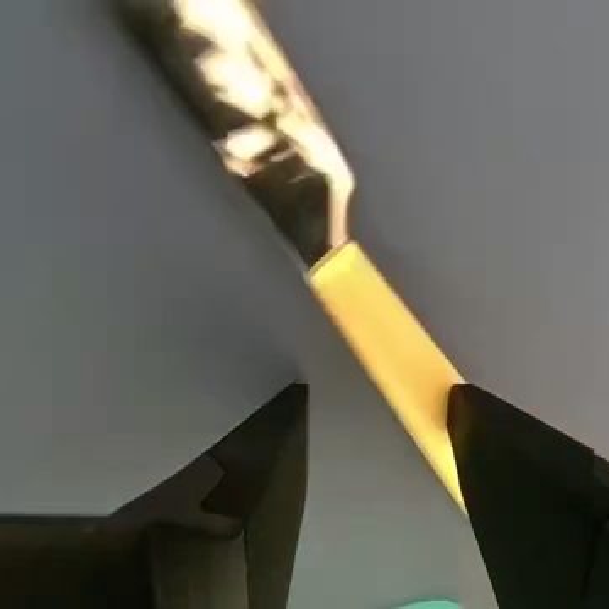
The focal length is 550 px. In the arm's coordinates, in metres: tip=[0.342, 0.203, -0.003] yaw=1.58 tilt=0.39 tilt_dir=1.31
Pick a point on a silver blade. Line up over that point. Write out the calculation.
Silver blade: at (239, 102)
Going straight down, the gripper lands at: (378, 405)
Offset right in the picture ≈ -0.024 m
Offset up in the picture ≈ 0.057 m
Picture right, in the arm's axes = (cos(yaw), sin(yaw)) = (cos(1.58), sin(1.58)) = (-0.009, 1.000)
Picture up, in the arm's axes = (-sin(yaw), cos(yaw)) = (-1.000, -0.009)
Move = offset right × picture right + offset up × picture up = -0.024 × (-0.009, 1.000) + 0.057 × (-1.000, -0.009) = (-0.057, -0.025) m
Target = tip + move = (0.342, 0.203) + (-0.057, -0.025) = (0.285, 0.178) m
Length of the move = √((-0.057)² + (-0.025)²) = 0.062 m
Already lined up (within 0.02 m)? 0.062 ≥ 0.02, so no
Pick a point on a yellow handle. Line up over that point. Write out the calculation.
Yellow handle: at (373, 330)
Going straight down, the gripper lands at: (378, 405)
Offset right in the picture ≈ -0.004 m
Offset up in the picture ≈ 0.020 m
Picture right, in the arm's axes = (cos(yaw), sin(yaw)) = (cos(1.58), sin(1.58)) = (-0.009, 1.000)
Picture up, in the arm's axes = (-sin(yaw), cos(yaw)) = (-1.000, -0.009)
Move = offset right × picture right + offset up × picture up = -0.004 × (-0.009, 1.000) + 0.020 × (-1.000, -0.009) = (-0.020, -0.004) m
Target = tip + move = (0.342, 0.203) + (-0.020, -0.004) = (0.322, 0.199) m
Length of the move = √((-0.020)² + (-0.004)²) = 0.02040 m
Already lined up (within 0.02 m)? 0.02040 ≥ 0.02, so no
